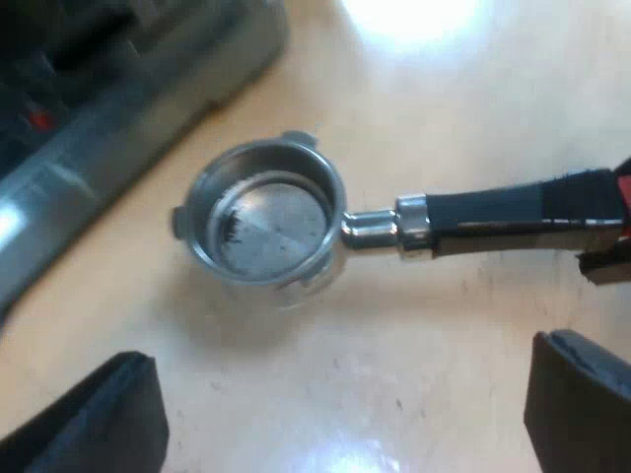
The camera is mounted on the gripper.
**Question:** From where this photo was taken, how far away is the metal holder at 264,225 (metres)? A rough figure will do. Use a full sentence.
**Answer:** Measured from the camera, the metal holder at 264,225 is 0.26 m away.

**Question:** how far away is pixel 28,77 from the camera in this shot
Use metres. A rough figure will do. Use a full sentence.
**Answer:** The range from the camera to pixel 28,77 is 0.30 m.

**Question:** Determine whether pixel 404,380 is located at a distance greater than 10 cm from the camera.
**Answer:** Yes

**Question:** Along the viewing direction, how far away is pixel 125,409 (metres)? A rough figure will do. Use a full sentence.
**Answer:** Relative to the camera, pixel 125,409 sits at a depth of 0.10 m.

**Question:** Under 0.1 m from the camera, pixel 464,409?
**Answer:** No

